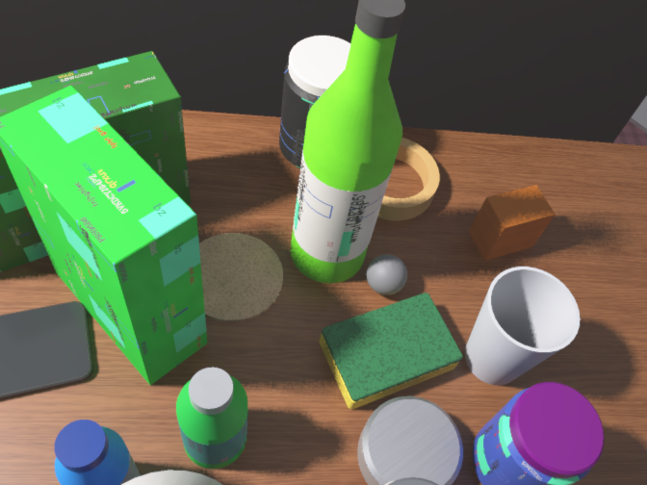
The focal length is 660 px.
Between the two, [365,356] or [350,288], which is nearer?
[365,356]

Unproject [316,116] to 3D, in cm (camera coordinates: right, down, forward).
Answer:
(-0.5, -9.5, 49.8)

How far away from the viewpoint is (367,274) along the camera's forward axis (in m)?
0.635

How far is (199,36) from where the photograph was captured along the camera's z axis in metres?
0.911

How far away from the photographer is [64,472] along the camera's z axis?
43.1cm

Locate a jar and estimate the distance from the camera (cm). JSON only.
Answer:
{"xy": [539, 439], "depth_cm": 47.7}

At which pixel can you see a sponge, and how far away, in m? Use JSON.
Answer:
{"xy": [389, 349], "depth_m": 0.587}

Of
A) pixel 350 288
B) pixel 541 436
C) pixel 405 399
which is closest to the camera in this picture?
pixel 541 436

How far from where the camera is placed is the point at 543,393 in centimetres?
49.7

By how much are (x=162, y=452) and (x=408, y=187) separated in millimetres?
373

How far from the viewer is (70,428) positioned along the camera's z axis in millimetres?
424

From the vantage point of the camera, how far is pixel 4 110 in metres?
0.525

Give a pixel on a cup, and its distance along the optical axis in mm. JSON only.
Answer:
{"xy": [524, 318], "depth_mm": 603}

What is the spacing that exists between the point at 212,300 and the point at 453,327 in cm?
23.4

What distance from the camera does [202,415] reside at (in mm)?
465

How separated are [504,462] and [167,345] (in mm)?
284

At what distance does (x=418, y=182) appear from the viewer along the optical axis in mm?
733

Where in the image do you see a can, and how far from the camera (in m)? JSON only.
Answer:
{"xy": [409, 443], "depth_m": 0.535}

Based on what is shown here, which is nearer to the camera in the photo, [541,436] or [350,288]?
[541,436]

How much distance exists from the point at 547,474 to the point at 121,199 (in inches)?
14.10

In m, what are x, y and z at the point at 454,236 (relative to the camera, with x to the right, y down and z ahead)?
(0.141, -0.007, 0.698)
